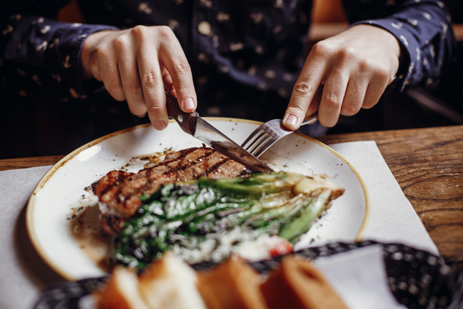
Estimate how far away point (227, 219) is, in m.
0.55
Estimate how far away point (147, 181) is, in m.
0.58
